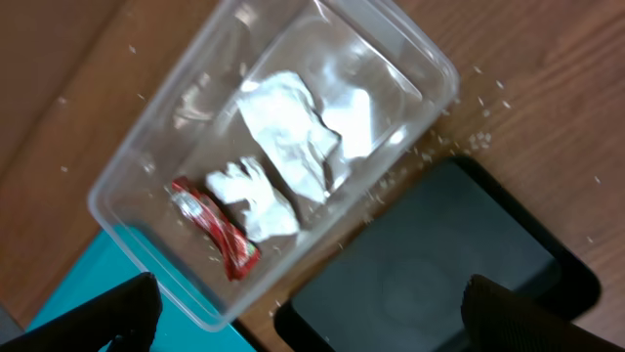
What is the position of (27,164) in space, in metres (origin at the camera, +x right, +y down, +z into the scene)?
(-0.407, -0.014, 0.453)

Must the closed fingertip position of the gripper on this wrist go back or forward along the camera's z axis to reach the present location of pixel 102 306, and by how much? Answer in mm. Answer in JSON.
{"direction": "back", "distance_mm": 24}

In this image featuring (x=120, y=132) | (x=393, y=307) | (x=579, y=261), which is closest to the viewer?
(x=579, y=261)

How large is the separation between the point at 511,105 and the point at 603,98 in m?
0.075

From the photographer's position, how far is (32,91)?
0.427m

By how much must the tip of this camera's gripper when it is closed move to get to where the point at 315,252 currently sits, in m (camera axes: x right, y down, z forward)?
(0.008, 0.056, 0.274)

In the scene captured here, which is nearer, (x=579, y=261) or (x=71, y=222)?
(x=579, y=261)

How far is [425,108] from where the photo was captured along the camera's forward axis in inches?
12.48

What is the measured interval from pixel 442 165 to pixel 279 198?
0.171 metres

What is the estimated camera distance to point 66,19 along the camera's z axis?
1.319ft

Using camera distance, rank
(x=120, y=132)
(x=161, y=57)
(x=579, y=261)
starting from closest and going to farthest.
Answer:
(x=579, y=261), (x=161, y=57), (x=120, y=132)

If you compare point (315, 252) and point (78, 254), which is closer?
point (315, 252)

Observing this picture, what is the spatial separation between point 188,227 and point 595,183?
17.38 inches

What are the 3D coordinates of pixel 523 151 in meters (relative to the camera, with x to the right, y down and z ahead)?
(0.209, -0.023, 0.307)

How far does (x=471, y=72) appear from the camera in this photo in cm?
30.8

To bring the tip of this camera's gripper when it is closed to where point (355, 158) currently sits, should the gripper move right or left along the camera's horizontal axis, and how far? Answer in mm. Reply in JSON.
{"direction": "right", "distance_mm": 50}

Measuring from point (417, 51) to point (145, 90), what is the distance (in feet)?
1.070

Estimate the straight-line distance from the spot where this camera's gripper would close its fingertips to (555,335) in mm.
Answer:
59

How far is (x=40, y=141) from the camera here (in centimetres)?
44.2

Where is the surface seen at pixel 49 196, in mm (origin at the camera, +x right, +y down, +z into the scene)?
(-374, 31, 451)

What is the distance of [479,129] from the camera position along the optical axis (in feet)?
1.027

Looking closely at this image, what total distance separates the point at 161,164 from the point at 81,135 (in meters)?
0.136

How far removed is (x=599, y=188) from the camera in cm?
29.7

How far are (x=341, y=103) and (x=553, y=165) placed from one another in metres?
0.215

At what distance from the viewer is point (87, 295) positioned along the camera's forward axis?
45.3 cm

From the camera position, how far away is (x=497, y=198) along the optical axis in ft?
1.025

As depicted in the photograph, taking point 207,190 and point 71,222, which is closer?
point 207,190
